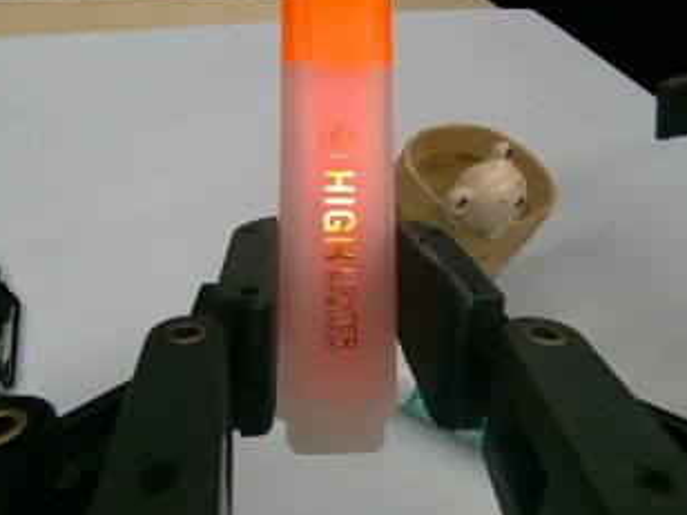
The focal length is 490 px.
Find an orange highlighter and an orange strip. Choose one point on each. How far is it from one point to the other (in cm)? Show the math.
Orange highlighter: pixel (337, 179), depth ≈ 9.1 cm
Orange strip: pixel (337, 18), depth ≈ 9.1 cm
Difference in the image plane ≈ 3.0 cm
Depth difference = 9.1 - 9.1 = 0.0 cm
Total distance = √(difference in the image plane² + depth difference²) = √(3.0² + 0.0²) = 3.0 cm
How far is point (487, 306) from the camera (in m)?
0.077
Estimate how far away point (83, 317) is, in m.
0.219
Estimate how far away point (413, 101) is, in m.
0.392
